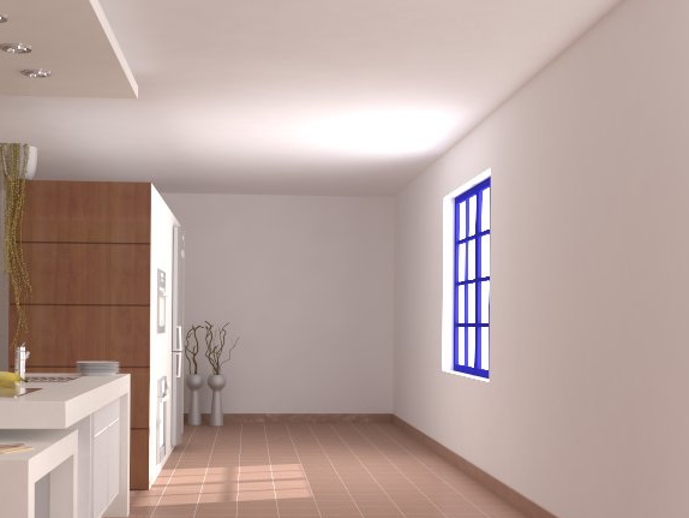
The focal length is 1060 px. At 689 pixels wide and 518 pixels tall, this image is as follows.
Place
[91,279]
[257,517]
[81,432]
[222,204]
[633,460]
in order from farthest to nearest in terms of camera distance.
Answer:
[222,204] → [91,279] → [257,517] → [81,432] → [633,460]

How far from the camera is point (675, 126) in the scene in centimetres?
409

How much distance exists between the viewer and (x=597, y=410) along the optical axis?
16.0 ft

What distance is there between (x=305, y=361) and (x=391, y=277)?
134cm

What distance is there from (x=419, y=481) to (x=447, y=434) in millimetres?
1244

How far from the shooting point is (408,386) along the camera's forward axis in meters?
10.6

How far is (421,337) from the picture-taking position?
32.3 ft

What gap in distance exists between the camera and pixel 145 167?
9.77 meters

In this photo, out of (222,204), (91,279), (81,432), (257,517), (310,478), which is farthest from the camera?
(222,204)

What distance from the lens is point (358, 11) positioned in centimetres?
488

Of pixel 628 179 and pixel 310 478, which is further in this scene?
pixel 310 478

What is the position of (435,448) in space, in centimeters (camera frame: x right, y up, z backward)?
(77, -162, -900)

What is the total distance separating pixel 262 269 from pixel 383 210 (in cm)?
149

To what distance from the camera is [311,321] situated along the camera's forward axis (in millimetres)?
11716

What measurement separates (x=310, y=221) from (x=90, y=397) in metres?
7.39

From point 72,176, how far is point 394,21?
6059 mm

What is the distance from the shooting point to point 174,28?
517 cm

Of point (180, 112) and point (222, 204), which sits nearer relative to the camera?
point (180, 112)

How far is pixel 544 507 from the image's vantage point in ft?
18.7

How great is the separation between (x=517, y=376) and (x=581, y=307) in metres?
1.27

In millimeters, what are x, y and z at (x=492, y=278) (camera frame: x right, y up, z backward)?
(980, -129, -7048)

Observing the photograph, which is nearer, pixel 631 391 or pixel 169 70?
pixel 631 391

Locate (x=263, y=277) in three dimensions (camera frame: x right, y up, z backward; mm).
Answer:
(-890, -201, -11698)
